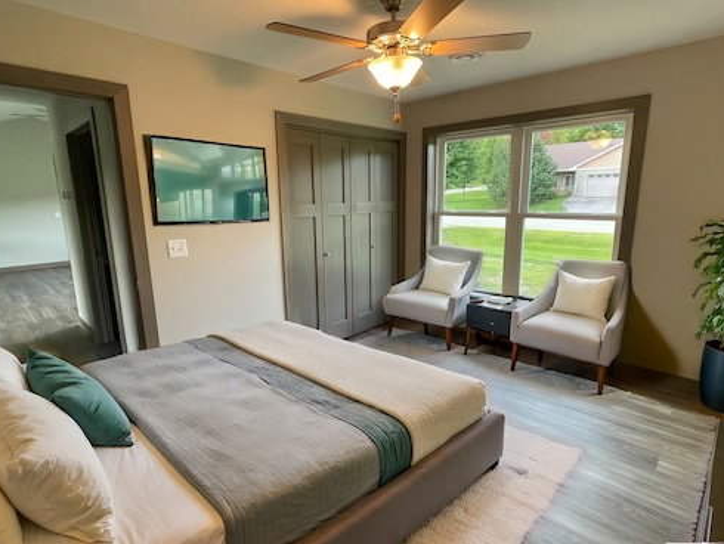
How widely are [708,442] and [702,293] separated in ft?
3.79

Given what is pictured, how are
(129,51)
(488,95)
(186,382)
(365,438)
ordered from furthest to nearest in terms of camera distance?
(488,95)
(129,51)
(186,382)
(365,438)

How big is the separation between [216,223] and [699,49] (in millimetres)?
3681

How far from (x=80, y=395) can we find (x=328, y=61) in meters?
2.78

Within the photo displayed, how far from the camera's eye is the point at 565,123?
11.5ft

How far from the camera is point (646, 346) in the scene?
3.27 meters

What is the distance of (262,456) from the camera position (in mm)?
1395

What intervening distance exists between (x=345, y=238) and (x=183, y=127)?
71.1 inches

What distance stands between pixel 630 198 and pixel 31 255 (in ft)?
33.7

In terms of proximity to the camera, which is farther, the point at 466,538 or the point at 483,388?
the point at 483,388

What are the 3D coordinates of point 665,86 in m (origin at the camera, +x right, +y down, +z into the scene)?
(2.25, -1.37, 2.93)

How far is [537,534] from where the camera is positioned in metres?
1.74

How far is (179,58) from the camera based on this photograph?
2729 mm

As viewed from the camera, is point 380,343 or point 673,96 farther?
point 380,343

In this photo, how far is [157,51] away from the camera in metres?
2.63

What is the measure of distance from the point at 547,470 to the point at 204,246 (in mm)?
2675

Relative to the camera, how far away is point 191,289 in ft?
9.76

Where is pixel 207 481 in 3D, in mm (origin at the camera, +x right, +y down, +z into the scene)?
(-491, 665, 1266)

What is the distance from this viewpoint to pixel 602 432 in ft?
8.11

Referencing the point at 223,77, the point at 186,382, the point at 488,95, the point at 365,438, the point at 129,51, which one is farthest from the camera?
the point at 488,95

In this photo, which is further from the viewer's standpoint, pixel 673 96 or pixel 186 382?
pixel 673 96

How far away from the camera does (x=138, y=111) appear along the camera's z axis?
259 cm

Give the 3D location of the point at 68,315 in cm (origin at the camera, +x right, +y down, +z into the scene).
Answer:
(-352, 52, 479)
